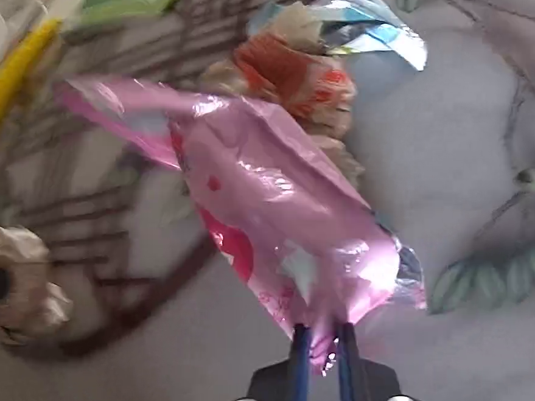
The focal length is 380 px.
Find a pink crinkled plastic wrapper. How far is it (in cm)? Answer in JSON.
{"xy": [266, 200], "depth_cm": 11.4}
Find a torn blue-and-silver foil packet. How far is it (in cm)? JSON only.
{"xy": [382, 31], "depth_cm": 16.5}
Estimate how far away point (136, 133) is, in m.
0.11
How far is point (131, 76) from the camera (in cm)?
24.6
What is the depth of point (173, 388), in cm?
16.4
